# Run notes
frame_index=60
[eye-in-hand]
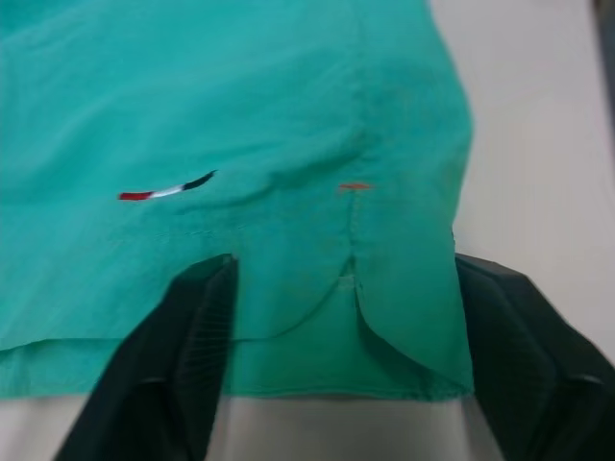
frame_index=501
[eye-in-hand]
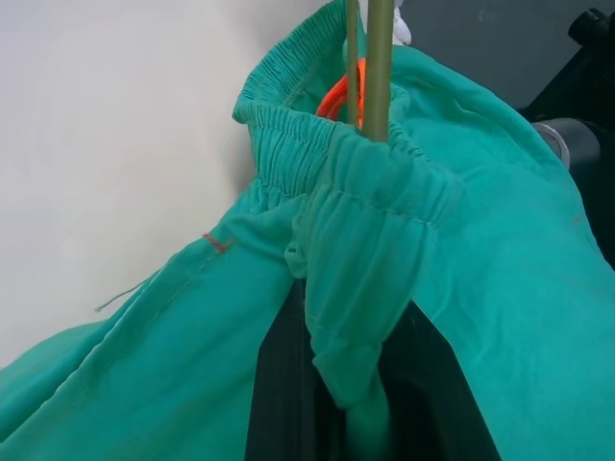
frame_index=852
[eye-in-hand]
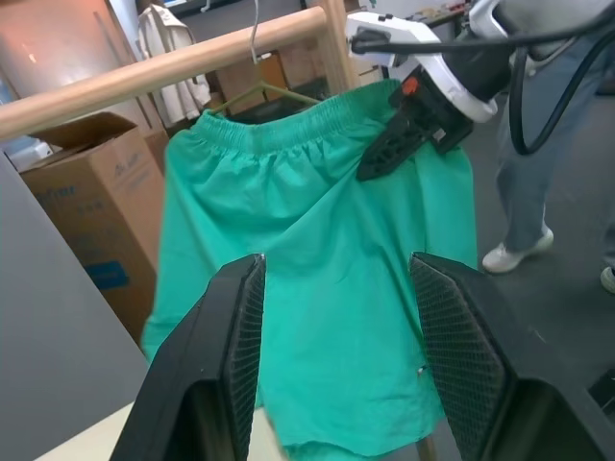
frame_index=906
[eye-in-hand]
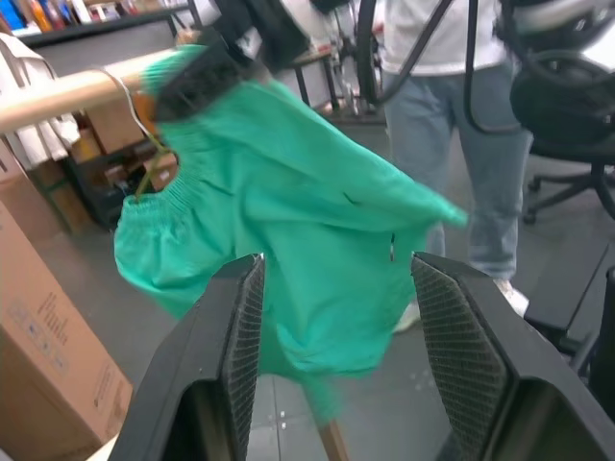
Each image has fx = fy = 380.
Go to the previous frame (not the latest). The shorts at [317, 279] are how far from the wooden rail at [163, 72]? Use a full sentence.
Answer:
Between the wooden rail at [163, 72] and the shorts at [317, 279], the distance is 0.248 meters.
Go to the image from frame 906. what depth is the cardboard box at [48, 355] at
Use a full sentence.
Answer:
The distance between the lens and the cardboard box at [48, 355] is 0.896 meters.
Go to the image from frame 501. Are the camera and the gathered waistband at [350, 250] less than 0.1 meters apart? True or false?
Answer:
True.
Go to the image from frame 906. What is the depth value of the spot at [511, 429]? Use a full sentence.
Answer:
The distance between the lens and the spot at [511, 429] is 0.063 meters.
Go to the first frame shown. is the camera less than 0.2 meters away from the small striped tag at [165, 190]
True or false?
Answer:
True.
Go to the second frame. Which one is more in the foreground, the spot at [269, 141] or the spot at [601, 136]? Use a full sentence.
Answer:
Measured from the camera, the closer of the spot at [269, 141] and the spot at [601, 136] is the spot at [269, 141].
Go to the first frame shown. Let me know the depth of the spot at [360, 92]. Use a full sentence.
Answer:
From where the picture was taken, the spot at [360, 92] is about 0.114 meters away.
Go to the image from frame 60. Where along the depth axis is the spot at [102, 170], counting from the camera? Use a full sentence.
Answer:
In camera coordinates, the spot at [102, 170] has a depth of 0.134 meters.
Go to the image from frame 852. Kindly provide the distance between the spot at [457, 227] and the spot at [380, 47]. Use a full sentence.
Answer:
Between the spot at [457, 227] and the spot at [380, 47], the distance is 0.154 meters.
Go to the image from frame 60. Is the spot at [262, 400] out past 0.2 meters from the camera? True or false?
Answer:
False.
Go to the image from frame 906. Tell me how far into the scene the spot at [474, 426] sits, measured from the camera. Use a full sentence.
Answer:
The distance from the camera to the spot at [474, 426] is 0.070 meters.
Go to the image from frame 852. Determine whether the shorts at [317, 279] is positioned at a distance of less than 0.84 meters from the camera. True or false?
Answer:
True.
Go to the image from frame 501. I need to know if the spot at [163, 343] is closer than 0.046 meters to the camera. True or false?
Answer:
False.
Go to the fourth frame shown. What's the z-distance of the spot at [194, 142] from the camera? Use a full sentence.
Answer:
Along the camera's viewing axis, the spot at [194, 142] is 0.206 meters out.
